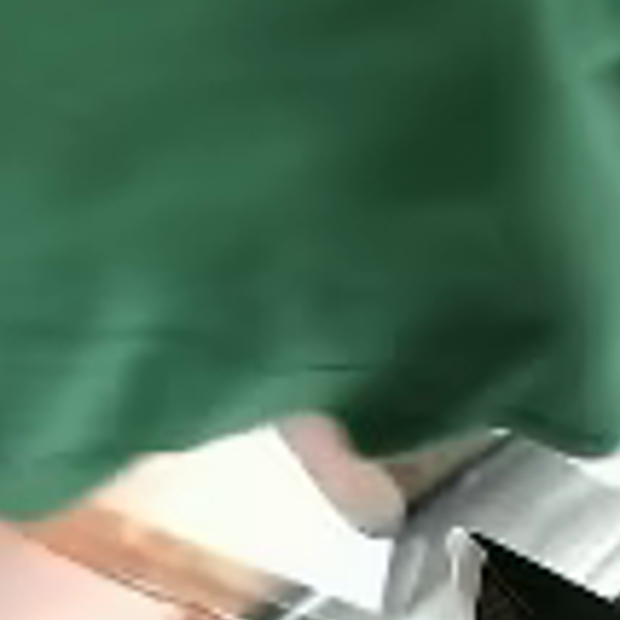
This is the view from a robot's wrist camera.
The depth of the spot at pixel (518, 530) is 58 centimetres.
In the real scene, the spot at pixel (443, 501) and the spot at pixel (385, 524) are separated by 4 centimetres, point to point.
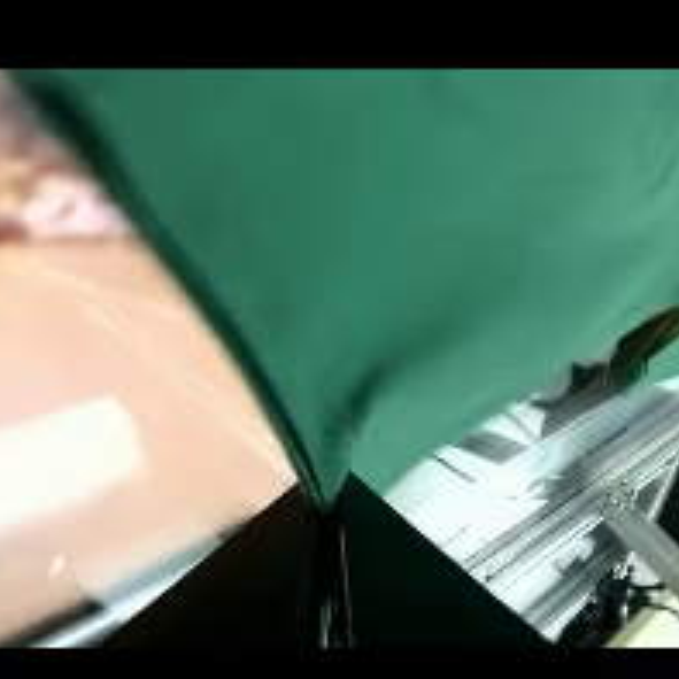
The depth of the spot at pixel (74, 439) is 26 centimetres.
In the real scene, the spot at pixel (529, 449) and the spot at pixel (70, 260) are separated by 33 centimetres, point to point.
